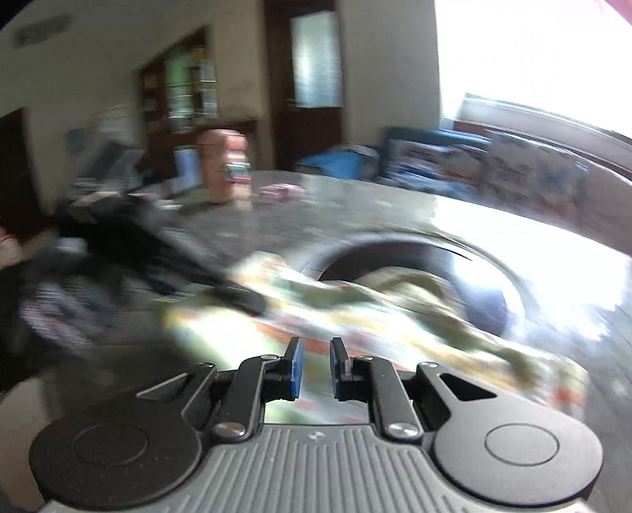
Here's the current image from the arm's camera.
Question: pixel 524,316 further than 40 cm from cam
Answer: Nope.

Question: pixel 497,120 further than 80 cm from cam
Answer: Yep.

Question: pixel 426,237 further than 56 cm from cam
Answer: Nope.

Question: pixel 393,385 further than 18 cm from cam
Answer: Nope.

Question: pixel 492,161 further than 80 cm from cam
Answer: Yep.

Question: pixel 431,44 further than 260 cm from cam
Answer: Nope.

